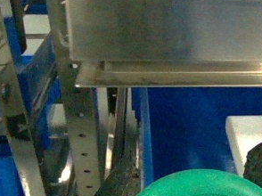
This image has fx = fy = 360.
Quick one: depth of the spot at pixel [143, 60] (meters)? About 0.369 meters.
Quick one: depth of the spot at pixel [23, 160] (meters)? About 0.634 meters.
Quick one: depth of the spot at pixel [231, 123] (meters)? About 0.459 meters.
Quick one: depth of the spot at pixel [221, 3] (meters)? About 0.327 meters.
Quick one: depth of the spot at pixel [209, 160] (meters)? About 0.969 meters.
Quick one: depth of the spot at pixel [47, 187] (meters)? About 0.708 meters.
